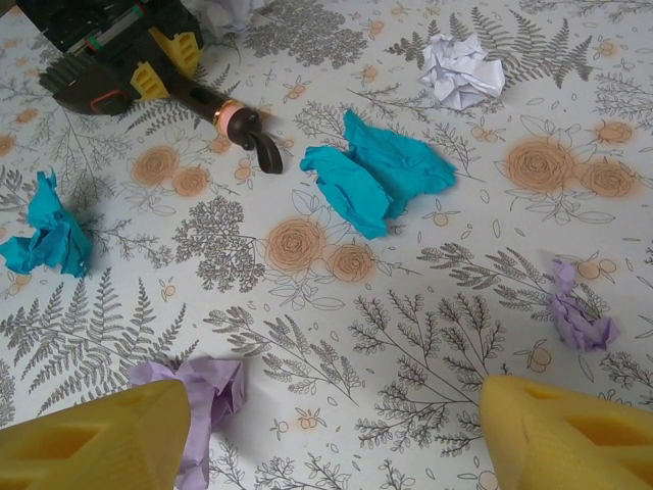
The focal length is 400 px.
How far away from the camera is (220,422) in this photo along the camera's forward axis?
0.745 feet

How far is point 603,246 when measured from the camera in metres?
0.234

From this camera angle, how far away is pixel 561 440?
0.206 feet

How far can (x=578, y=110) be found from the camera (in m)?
0.279

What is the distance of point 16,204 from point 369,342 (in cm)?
32.1

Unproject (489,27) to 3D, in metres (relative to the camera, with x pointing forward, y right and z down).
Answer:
(0.331, 0.134, -0.182)

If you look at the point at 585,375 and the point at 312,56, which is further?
the point at 312,56

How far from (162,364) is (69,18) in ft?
0.759

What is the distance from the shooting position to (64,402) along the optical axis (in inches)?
9.83

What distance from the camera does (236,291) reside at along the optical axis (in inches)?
10.37

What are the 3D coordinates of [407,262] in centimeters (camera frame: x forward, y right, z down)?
(25.1, 4.9, 1.1)

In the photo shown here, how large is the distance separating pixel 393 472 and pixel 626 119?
10.74 inches

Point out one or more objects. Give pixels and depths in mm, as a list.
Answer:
- lilac scrap (209, 393): 213 mm
- teal scrap (372, 174): 269 mm
- brush (204, 100): 315 mm

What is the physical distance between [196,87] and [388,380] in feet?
0.870

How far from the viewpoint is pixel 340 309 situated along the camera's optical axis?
0.246 meters

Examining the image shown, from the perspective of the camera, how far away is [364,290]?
0.815 feet

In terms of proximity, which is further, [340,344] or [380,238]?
[380,238]

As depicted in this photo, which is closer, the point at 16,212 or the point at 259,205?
the point at 259,205
